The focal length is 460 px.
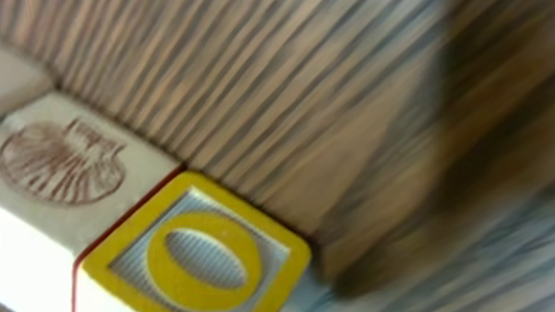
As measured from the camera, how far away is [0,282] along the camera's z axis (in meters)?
0.09

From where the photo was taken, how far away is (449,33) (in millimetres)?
62

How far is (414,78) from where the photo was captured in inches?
2.65

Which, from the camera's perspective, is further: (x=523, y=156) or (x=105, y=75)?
(x=105, y=75)

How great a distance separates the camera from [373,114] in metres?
0.07

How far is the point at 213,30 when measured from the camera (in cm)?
7.7

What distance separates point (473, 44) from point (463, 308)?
5.0cm

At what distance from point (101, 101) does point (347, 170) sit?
5.2cm

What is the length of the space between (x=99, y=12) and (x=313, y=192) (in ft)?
0.17

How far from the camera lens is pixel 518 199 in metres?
0.07

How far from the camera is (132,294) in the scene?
75 millimetres

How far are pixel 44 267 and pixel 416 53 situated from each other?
0.07 m

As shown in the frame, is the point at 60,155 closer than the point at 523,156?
No

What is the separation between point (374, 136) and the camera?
0.07 metres

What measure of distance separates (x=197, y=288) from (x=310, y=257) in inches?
0.99

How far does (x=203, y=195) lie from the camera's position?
3.55 inches

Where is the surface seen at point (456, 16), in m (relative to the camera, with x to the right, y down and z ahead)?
(0.024, -0.018, 0.061)

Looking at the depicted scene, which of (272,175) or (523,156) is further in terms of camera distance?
(272,175)

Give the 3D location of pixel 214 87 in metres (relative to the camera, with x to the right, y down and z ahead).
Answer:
(-0.011, -0.012, 0.082)

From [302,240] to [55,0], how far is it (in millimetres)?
64

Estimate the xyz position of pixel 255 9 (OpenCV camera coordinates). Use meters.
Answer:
(-0.003, -0.022, 0.072)
